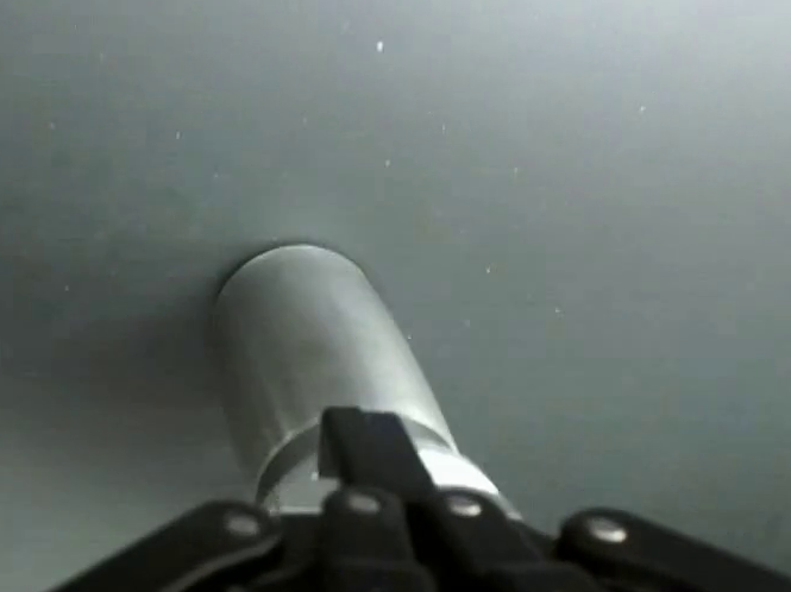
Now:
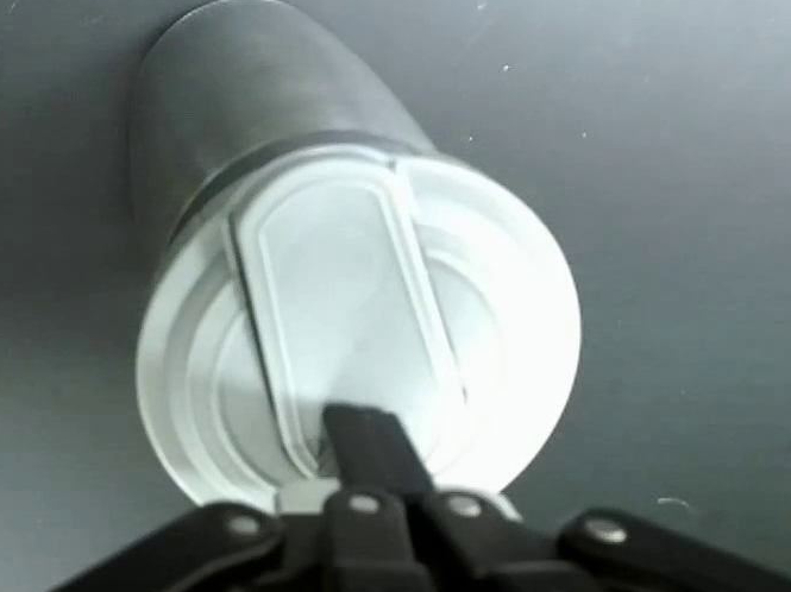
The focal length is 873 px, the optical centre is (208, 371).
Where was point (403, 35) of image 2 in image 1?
[410, 251]
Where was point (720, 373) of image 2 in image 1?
[702, 472]
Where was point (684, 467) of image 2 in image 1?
hidden
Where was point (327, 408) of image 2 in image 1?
moved
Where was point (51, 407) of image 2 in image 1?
hidden
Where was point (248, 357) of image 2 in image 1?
hidden
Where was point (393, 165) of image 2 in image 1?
hidden
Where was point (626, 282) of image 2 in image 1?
[612, 409]
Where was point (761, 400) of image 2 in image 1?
[741, 489]
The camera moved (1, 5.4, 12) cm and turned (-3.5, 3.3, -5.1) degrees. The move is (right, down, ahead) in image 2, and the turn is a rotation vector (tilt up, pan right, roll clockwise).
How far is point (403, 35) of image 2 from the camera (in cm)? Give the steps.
Match in image 1: (410, 251)
Lens distortion: small
Without the rotation = (410, 251) rotated by (3.5, -3.3, 5.1) degrees = (372, 214)
Disparity in y = 214 - 35 = 179 px
Pixels from centre = 214 - 371 = -157 px
Depth = (focal length * move down - pixels from centre * move ahead) / disparity = (873 * 5.4 - (-157) * 12) / 179 = (4714.2 - (-1884)) / 179 = 6598.2 / 179 = 36.9 cm
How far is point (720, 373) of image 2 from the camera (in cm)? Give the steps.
Match in image 1: (702, 472)
Lens distortion: small
Without the rotation = (702, 472) rotated by (3.5, -3.3, 5.1) degrees = (627, 456)
Disparity in x = 627 - 720 = -93 px
Pixels from centre = 627 - 208 = 419 px
Depth = (focal length * move right - pixels from centre * move ahead) / disparity = (873 * 1 - 419 * 12) / (-93) = (873 - 5028) / (-93) = -4155 / (-93) = 44.7 cm
